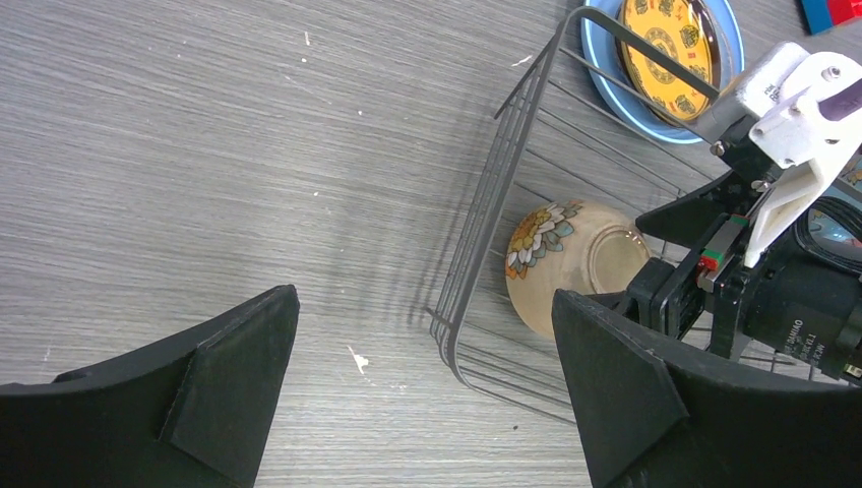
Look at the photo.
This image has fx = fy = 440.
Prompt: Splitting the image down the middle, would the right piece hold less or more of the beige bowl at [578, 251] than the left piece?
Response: More

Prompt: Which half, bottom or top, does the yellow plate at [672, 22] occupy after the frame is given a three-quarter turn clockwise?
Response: Top

